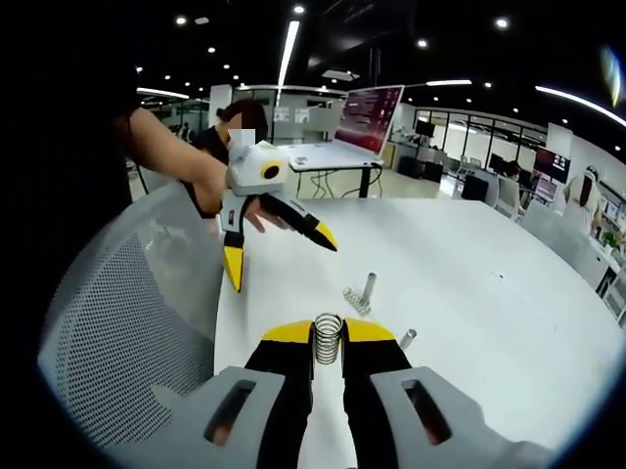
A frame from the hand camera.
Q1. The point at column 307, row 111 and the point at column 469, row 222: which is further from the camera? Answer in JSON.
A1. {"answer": "point at column 307, row 111"}

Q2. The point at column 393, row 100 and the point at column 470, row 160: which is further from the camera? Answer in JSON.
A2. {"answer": "point at column 470, row 160"}

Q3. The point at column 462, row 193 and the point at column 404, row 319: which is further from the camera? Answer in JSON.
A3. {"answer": "point at column 462, row 193"}

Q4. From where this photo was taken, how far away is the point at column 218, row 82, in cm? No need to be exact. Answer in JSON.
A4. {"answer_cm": 406}

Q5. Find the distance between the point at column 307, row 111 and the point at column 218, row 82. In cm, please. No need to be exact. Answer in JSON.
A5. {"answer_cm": 272}

